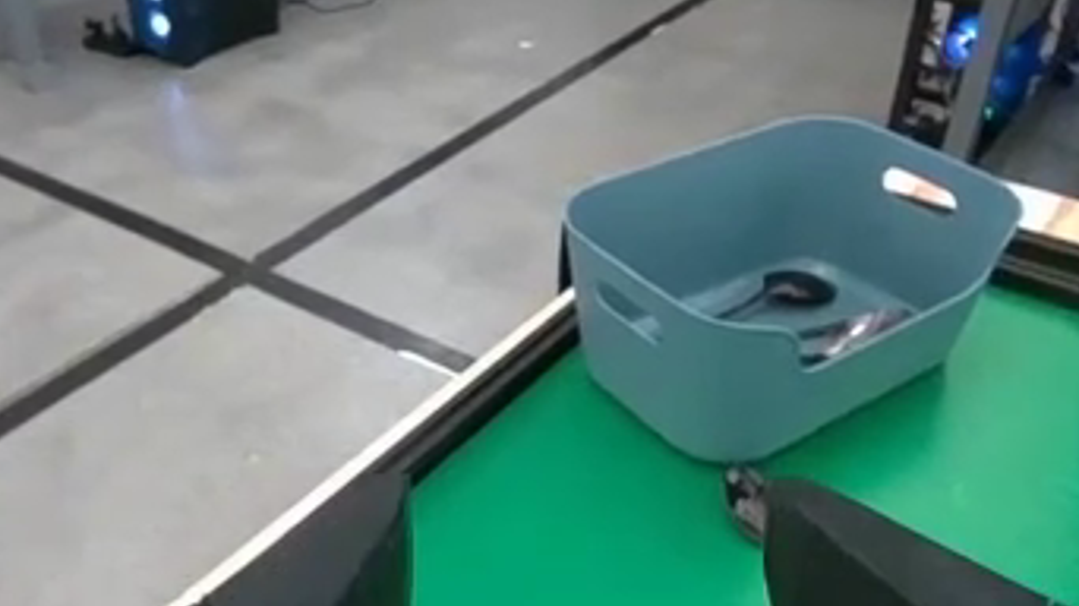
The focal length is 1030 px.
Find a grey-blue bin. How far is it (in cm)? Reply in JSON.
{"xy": [771, 203], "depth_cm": 75.1}
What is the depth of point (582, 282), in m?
0.625
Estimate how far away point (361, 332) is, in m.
2.109
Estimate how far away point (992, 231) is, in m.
0.659
